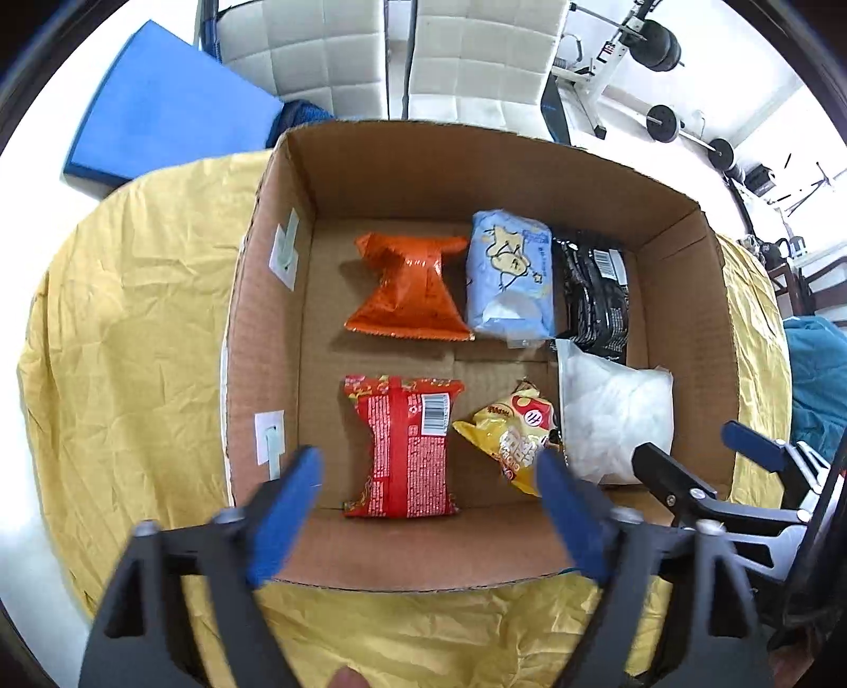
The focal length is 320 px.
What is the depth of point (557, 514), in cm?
8.9
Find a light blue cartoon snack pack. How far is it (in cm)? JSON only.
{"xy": [510, 263], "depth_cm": 20.9}
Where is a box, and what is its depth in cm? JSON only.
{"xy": [348, 180], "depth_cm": 19.6}
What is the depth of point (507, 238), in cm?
21.2
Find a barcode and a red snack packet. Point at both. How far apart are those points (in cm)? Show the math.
Barcode: at (436, 405), depth: about 20.0 cm
Red snack packet: at (407, 414), depth: about 19.6 cm
Gap in the image plane: about 1.9 cm
Depth gap = 20.0 - 19.6 = 0.4 cm
Distance = sqrt(gap in the image plane^2 + depth gap^2) = sqrt(1.9^2 + 0.4^2) = 1.9 cm
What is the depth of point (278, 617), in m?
0.185
